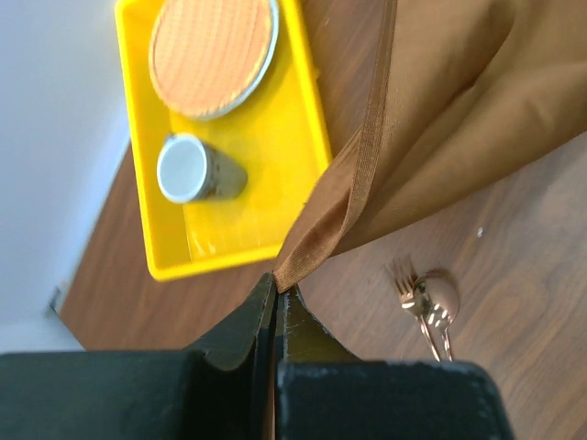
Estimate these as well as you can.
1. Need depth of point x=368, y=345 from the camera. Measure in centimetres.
37.3 centimetres
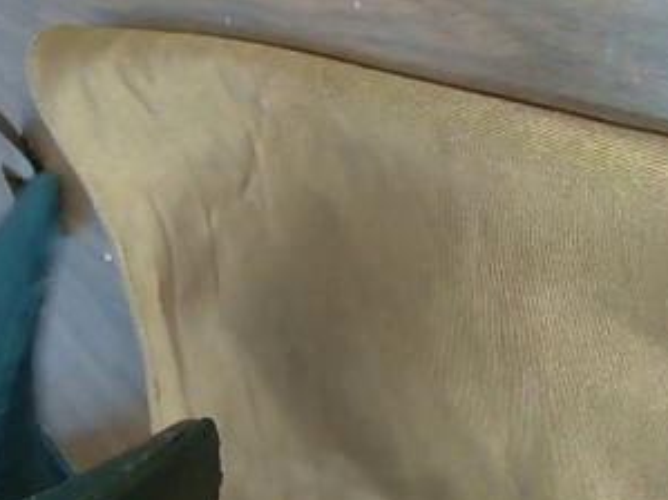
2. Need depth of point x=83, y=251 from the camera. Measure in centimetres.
43.6 centimetres
